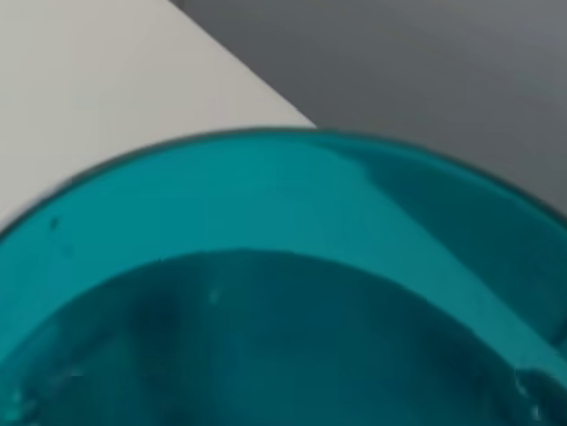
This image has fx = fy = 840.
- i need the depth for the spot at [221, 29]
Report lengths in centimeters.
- about 65.6 centimeters
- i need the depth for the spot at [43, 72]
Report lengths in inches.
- about 16.4 inches
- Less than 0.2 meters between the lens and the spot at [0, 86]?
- no
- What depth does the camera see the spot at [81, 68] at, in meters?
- about 0.427 meters
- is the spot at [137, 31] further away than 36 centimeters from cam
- yes
